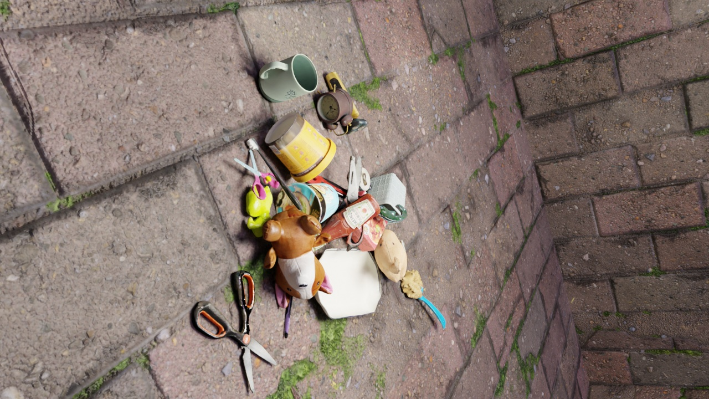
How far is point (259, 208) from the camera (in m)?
1.004
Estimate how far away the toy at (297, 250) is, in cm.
101.6
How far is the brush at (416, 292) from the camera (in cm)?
152.0
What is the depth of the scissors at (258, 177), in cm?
101.2
